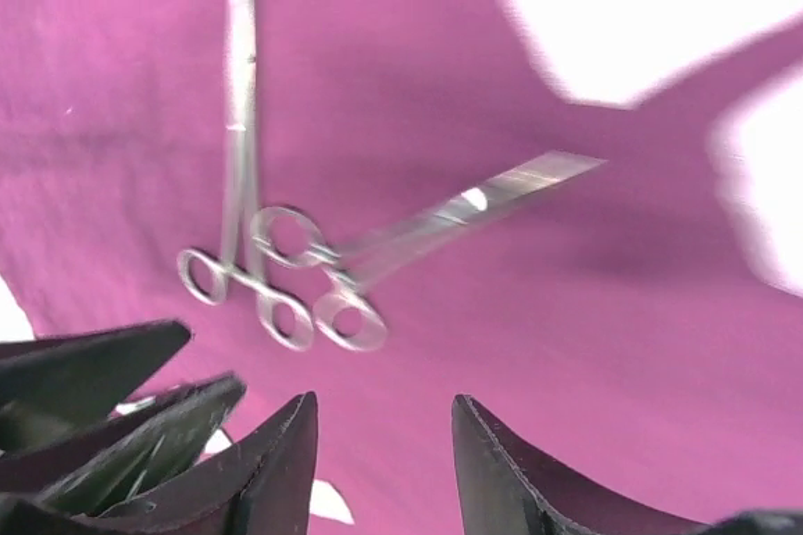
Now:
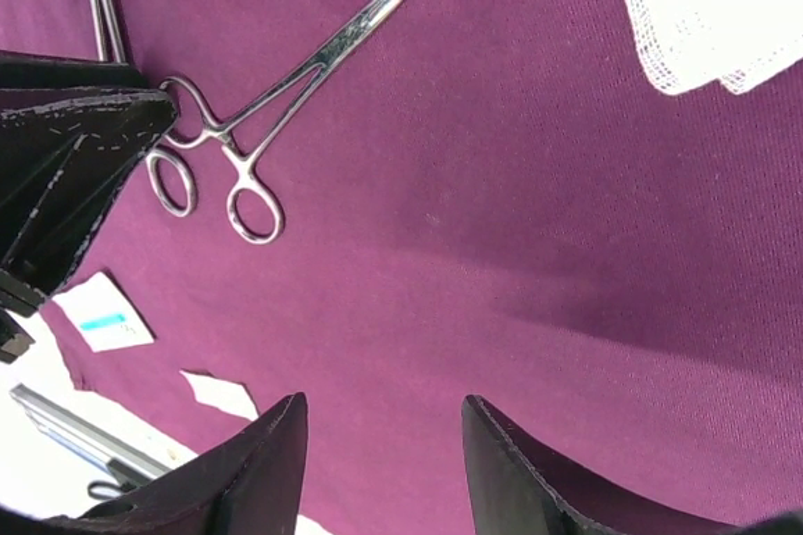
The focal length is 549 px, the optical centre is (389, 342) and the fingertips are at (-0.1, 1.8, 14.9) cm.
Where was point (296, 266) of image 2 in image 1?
[396, 377]
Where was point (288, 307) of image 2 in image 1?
[387, 414]
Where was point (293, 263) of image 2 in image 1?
[394, 375]
